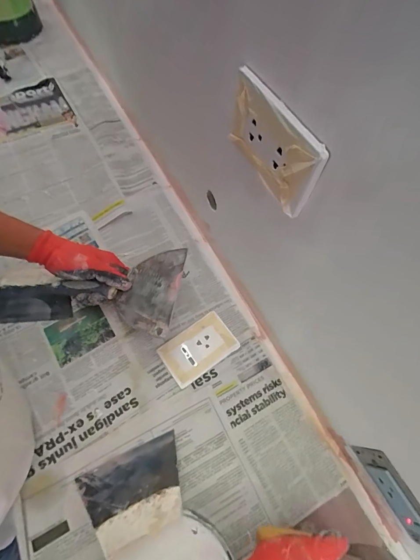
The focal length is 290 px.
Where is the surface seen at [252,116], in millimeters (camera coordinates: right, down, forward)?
(38, -148, 264)

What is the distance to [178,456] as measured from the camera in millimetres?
422

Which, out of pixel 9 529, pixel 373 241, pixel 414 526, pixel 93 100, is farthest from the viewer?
pixel 93 100

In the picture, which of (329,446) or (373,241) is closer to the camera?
(373,241)

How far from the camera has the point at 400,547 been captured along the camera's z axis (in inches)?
15.38

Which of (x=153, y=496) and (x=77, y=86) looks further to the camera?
(x=77, y=86)

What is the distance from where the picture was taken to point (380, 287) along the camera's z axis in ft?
1.109

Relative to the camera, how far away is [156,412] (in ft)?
1.466

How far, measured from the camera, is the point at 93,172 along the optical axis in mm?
630

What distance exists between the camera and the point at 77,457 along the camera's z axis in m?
0.418

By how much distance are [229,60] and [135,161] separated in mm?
447

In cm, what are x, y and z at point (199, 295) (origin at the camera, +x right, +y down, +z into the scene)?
(-2.0, 2.8, 53.1)

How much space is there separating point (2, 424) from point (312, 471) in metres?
0.403

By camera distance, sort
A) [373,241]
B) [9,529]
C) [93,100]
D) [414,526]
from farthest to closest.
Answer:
[93,100], [9,529], [414,526], [373,241]

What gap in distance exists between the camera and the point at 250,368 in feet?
1.583

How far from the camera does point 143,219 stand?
0.588m

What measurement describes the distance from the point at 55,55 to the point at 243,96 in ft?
2.825

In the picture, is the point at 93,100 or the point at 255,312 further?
the point at 93,100

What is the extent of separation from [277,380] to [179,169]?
396mm

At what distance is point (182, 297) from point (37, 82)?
27.84 inches

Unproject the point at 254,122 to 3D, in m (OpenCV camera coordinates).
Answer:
(0.040, -0.143, 0.267)

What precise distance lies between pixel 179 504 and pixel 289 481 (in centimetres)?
15.6

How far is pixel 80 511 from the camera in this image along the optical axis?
1.280ft
